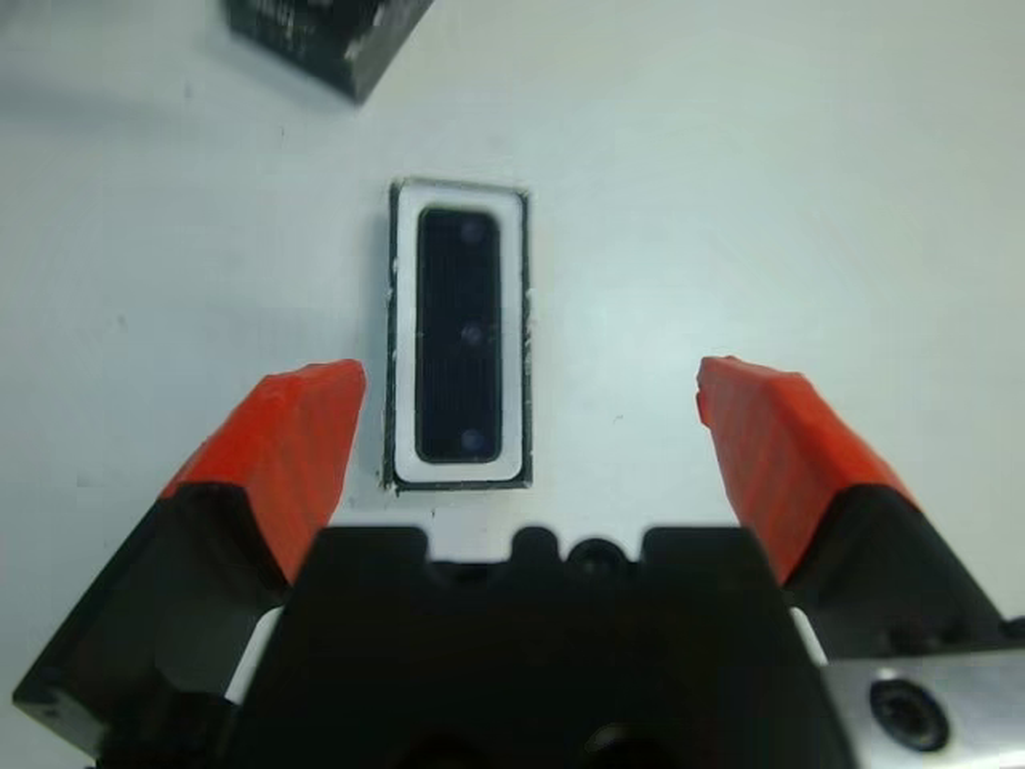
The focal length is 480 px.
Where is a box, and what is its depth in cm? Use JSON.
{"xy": [402, 322], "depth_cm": 16.1}
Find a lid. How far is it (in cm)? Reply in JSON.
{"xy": [322, 32], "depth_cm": 15.9}
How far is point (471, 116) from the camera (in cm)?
19.5
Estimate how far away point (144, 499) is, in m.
0.15
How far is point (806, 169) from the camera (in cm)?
23.2
